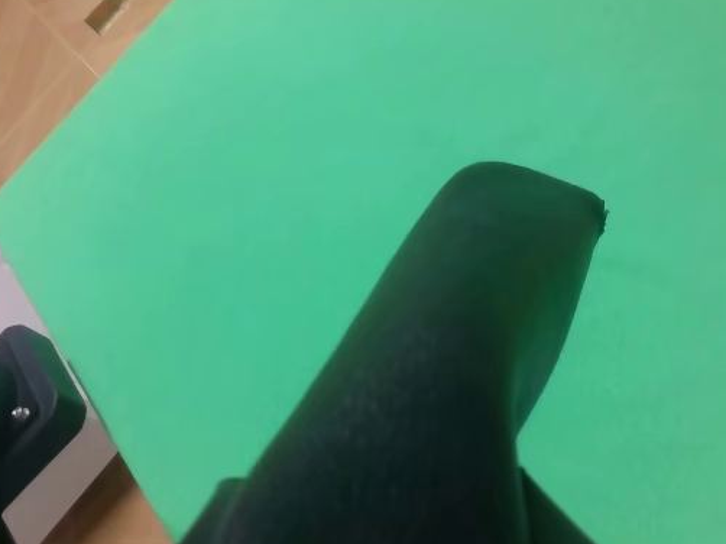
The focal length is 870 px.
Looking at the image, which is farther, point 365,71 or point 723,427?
point 365,71

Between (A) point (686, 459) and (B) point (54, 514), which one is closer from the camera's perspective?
(A) point (686, 459)

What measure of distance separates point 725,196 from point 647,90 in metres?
0.082

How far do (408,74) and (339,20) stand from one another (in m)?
0.091

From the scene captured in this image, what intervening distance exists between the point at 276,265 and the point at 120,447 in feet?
0.477

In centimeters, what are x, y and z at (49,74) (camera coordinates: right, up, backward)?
(-78.5, 49.4, -219.5)

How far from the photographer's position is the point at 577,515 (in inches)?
15.06

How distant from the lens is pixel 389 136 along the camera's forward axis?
1.797 ft

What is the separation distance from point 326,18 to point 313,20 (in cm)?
1.1

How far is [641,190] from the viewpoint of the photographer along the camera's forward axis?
44.7cm

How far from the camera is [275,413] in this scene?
1.587ft

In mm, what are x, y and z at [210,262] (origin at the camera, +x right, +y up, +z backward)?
(-100, 6, -567)

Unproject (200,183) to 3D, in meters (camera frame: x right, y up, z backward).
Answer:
(-0.114, 0.062, -0.611)

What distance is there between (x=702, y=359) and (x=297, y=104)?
1.073ft

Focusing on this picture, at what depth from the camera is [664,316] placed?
16.11 inches

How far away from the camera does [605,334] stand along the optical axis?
0.417 meters

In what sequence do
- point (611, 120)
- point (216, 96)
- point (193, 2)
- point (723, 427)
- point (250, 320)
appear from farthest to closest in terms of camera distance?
point (193, 2), point (216, 96), point (250, 320), point (611, 120), point (723, 427)

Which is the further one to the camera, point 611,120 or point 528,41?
point 528,41

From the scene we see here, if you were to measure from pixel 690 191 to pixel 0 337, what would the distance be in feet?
1.426

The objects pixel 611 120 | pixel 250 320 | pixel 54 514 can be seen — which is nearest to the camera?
pixel 611 120

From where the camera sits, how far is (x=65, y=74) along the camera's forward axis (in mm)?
2157

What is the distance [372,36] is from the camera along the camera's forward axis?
1.973 ft

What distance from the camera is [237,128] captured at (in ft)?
2.038
